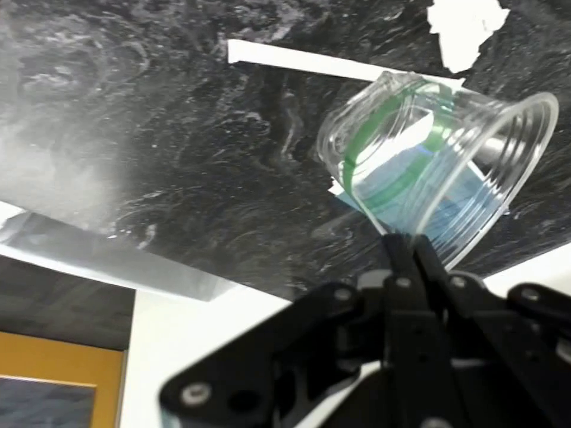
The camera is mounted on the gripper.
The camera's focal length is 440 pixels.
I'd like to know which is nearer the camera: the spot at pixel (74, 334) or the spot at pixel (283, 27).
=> The spot at pixel (283, 27).
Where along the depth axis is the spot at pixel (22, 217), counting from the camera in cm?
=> 76.0 centimetres.
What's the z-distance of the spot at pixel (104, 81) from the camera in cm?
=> 41.9 centimetres.
